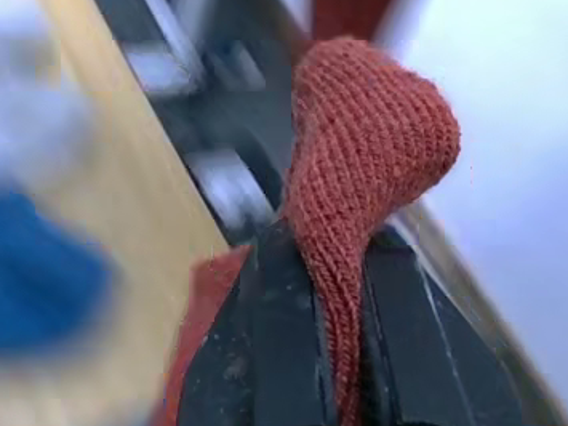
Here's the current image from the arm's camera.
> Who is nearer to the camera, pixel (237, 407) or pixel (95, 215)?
pixel (237, 407)
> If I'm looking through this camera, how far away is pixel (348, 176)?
0.077 metres
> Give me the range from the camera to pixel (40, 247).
0.262 metres
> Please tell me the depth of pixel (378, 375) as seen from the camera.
0.064 metres
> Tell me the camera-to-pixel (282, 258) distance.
0.075 metres
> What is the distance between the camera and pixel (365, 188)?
0.077 metres
